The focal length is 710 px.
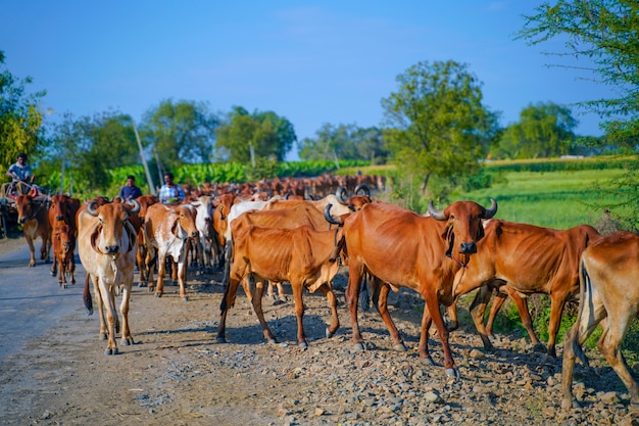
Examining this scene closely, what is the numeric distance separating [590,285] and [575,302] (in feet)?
11.6

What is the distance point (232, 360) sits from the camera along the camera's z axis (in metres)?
9.38

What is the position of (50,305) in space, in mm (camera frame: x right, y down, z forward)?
(-4958, 1712, 13086)

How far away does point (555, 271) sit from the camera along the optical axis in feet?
32.2

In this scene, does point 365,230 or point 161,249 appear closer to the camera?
point 365,230

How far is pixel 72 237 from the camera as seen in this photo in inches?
602

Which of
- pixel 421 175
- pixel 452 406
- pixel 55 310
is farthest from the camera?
pixel 421 175

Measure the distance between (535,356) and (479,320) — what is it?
938mm

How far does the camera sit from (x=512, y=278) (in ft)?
32.7

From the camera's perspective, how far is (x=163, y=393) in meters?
8.01

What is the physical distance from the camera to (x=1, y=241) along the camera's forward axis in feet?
78.5

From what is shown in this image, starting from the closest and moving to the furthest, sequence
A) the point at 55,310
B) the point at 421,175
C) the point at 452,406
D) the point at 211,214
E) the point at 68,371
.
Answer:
the point at 452,406 < the point at 68,371 < the point at 55,310 < the point at 211,214 < the point at 421,175

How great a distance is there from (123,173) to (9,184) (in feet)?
142

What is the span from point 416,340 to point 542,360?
1.79 meters

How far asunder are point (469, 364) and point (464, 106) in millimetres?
31827

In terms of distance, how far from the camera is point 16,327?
1133 centimetres

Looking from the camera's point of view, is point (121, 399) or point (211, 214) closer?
point (121, 399)

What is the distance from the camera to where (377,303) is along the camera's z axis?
11.6m

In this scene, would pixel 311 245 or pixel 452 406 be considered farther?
pixel 311 245

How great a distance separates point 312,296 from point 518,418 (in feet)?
23.3

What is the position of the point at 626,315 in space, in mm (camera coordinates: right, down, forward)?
(3296, 1097, 7629)

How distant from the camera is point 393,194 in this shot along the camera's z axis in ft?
99.7

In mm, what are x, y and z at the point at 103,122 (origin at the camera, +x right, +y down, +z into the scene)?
(-13542, -5698, 44531)
